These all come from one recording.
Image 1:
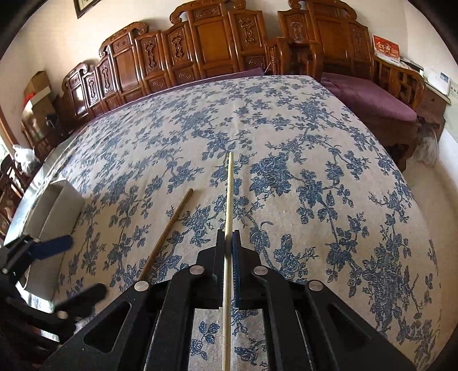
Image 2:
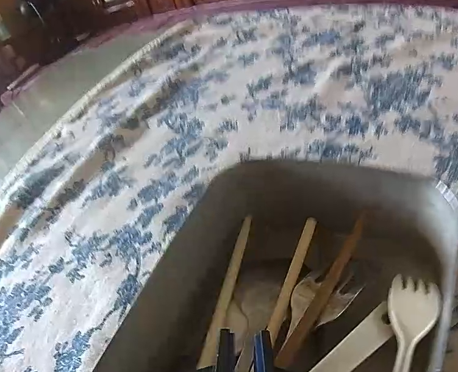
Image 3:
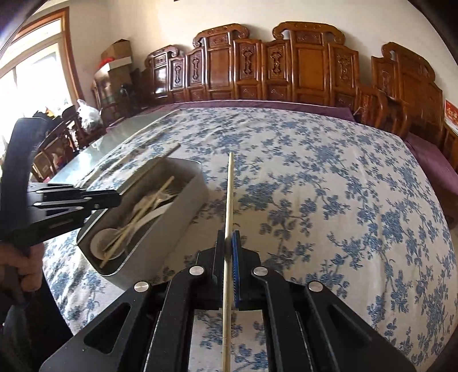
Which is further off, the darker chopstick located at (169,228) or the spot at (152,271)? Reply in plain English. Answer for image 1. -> That would be the darker chopstick located at (169,228).
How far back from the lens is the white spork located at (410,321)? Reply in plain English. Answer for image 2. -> Somewhere near 13.9 centimetres.
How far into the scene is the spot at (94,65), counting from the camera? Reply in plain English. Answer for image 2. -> Somewhere near 68.4 centimetres.
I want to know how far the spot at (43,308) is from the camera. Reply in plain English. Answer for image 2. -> It's about 24.1 centimetres away.
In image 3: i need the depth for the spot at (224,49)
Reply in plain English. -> Approximately 105.6 centimetres.
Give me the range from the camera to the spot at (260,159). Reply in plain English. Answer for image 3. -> Close to 34.4 centimetres.
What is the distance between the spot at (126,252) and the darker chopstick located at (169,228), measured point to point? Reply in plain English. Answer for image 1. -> 6.1 centimetres
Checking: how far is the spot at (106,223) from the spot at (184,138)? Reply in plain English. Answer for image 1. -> Roughly 18.4 centimetres.
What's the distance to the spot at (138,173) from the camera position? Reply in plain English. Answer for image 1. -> Close to 25.0 centimetres.
